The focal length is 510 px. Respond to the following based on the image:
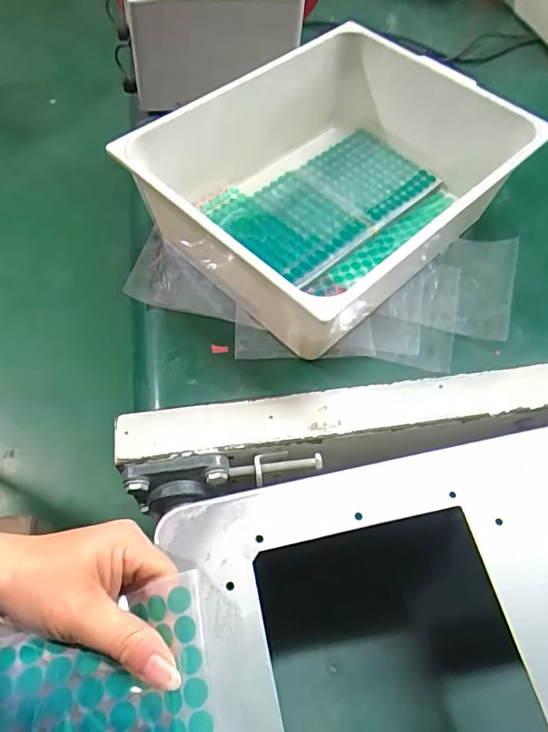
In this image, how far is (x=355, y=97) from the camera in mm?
652

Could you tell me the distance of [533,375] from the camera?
49.5 centimetres

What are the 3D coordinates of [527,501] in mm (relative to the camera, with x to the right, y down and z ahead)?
(153, 82, 308)

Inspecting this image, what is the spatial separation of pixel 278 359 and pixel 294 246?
5.30 inches

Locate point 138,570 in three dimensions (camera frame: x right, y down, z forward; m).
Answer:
(-0.066, 0.099, 0.247)

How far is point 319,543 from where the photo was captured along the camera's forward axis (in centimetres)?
29.5

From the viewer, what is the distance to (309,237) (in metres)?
0.56

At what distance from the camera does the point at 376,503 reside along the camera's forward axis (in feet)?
1.00

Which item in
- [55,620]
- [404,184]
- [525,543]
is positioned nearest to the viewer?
[55,620]

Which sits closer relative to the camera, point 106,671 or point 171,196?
point 106,671

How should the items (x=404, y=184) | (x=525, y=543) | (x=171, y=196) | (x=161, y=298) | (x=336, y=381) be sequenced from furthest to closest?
(x=404, y=184) → (x=161, y=298) → (x=336, y=381) → (x=171, y=196) → (x=525, y=543)

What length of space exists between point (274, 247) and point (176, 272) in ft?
0.37

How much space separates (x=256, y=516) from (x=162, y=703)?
0.10 metres

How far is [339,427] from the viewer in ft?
1.52

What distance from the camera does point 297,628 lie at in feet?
1.26

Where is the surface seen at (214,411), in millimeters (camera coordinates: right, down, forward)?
(-55, 42, 471)

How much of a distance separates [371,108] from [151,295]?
1.253 feet

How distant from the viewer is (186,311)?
52.4 cm

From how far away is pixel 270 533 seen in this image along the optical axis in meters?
0.30

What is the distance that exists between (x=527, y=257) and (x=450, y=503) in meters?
0.39

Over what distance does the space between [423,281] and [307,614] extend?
13.77 inches

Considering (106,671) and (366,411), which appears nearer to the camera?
(106,671)

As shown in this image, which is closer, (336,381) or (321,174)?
(336,381)
